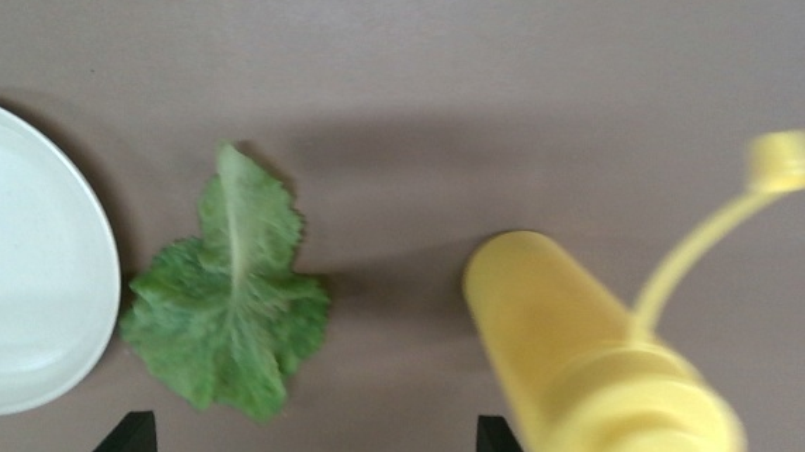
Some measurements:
[request] Which side edge, right or left, would the cream-white plate at pixel 11,266 leave the frame through if it took the shortest horizontal path out?
[reply] left
[request] Which side of the image, right or left, is farther from the cream-white plate at pixel 11,266?
[reply] right
